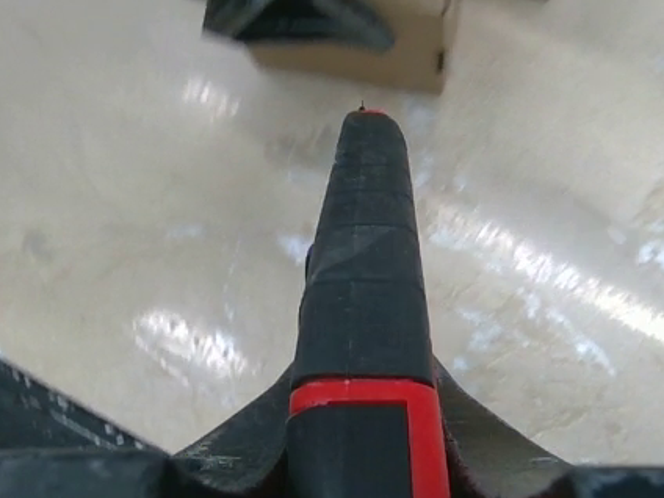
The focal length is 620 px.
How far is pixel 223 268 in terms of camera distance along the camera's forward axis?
36.2 cm

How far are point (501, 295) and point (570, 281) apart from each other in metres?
0.038

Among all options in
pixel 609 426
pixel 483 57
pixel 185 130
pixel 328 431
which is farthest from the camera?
pixel 185 130

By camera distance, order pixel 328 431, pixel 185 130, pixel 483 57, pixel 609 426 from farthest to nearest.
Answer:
pixel 185 130 → pixel 483 57 → pixel 609 426 → pixel 328 431

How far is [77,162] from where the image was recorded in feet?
1.257

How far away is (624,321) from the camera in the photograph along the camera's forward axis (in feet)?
1.059

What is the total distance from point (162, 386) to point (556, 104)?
0.908 feet

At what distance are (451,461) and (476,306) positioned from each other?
0.268 meters

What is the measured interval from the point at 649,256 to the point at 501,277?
3.19 inches

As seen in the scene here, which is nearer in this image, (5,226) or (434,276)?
(434,276)

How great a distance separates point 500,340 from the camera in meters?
0.332

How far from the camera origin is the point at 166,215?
37.0cm

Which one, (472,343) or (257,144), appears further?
(257,144)

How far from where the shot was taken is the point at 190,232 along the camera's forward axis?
367mm

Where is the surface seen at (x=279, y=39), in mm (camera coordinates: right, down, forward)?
(-22, -91, 274)

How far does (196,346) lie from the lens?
1.177 ft

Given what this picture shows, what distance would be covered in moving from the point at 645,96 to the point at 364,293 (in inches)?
11.98

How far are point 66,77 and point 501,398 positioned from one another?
32.1cm

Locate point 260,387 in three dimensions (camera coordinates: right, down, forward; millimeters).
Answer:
(-40, 79, 350)

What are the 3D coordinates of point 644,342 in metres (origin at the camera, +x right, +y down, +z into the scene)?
(0.169, 0.050, 0.320)

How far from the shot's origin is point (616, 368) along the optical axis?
1.052 ft

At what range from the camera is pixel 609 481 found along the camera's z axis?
0.033 meters

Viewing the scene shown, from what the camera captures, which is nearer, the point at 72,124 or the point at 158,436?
the point at 158,436
